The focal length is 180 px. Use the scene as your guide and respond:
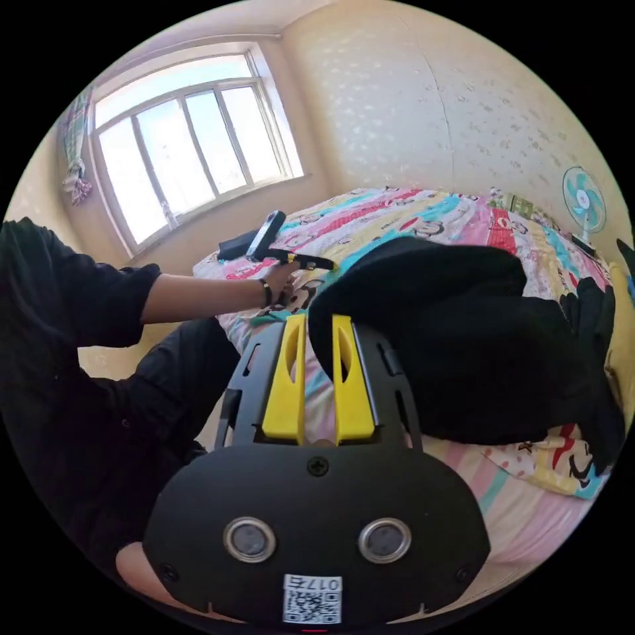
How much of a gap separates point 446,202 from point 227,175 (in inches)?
88.60

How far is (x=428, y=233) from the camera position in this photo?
2.133ft

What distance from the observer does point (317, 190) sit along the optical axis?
2098mm

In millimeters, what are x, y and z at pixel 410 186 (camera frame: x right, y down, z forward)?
(978, -1443, 1484)

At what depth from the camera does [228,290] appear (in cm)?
42.8

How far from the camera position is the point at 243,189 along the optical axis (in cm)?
172.3

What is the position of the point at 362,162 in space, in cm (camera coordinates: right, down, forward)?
(52.4, -190.0, 164.6)

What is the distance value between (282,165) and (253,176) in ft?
1.549

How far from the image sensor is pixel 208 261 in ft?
3.649

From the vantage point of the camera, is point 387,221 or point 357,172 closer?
point 387,221

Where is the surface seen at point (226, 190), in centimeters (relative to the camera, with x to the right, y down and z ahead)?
(-106.1, -154.7, 166.7)

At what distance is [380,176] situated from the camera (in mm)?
1643

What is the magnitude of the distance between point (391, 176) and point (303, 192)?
43.21 inches

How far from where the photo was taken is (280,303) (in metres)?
0.524

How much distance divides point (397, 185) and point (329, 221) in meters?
1.269

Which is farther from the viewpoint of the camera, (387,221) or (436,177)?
(436,177)

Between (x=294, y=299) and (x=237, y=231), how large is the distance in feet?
5.663

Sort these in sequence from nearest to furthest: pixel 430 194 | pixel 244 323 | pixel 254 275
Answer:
1. pixel 244 323
2. pixel 254 275
3. pixel 430 194

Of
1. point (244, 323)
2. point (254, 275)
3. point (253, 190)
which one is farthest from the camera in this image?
point (253, 190)

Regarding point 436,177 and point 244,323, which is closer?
point 244,323

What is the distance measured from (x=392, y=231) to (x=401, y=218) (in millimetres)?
222

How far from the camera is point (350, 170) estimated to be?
1816 millimetres

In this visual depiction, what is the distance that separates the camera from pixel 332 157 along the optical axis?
182.1cm
